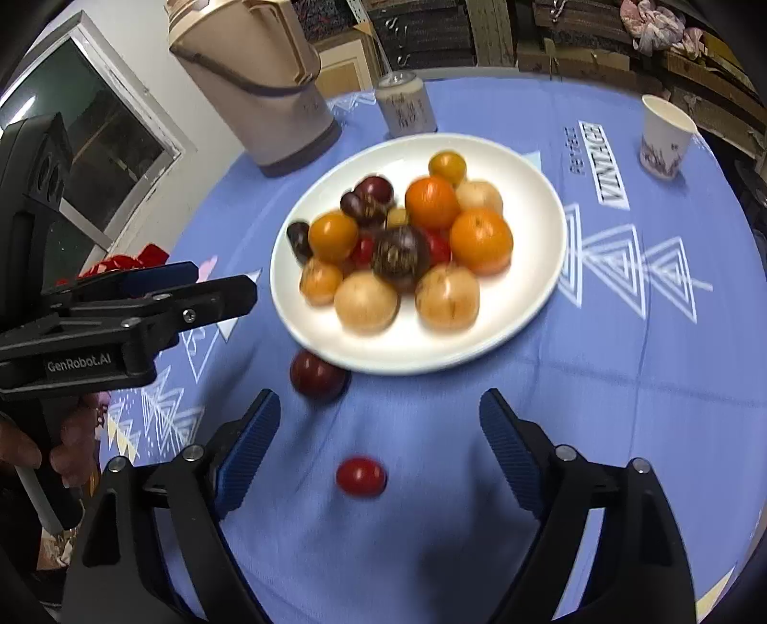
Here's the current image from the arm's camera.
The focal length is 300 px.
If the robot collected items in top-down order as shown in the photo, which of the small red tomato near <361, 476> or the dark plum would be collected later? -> The small red tomato.
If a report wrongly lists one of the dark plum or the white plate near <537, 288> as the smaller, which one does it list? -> The white plate.
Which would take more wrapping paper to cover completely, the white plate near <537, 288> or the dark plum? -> The white plate.
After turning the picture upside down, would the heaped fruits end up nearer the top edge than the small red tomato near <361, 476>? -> No.
